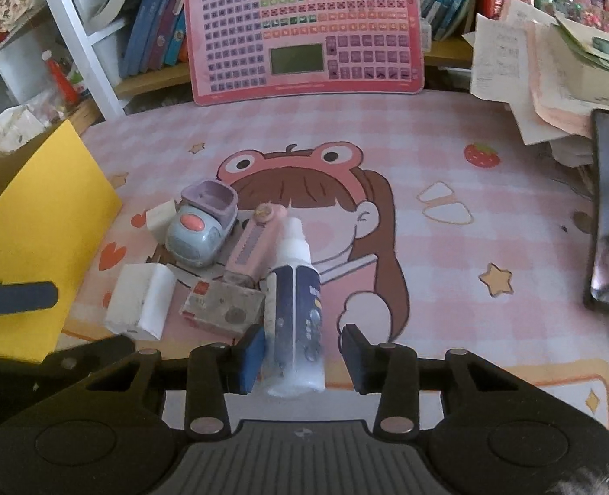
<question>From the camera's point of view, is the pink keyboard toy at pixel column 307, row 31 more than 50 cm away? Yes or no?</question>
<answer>no</answer>
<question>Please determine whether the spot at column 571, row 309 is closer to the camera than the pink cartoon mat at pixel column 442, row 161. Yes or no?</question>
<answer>yes</answer>
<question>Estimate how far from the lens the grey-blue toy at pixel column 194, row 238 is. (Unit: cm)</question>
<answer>20.5 cm</answer>
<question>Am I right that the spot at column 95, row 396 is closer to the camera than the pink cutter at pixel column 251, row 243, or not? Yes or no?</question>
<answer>yes</answer>
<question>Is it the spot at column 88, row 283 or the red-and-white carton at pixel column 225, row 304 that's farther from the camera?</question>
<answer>the spot at column 88, row 283</answer>
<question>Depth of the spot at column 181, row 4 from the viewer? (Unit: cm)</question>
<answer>38.4 cm</answer>
